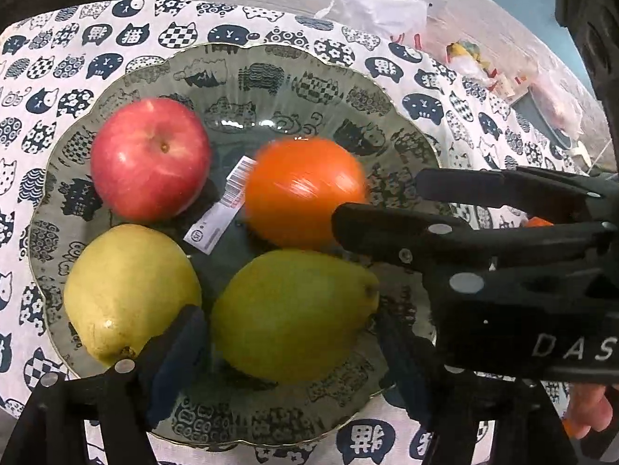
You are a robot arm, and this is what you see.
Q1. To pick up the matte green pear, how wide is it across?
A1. It measures about 5.6 centimetres.

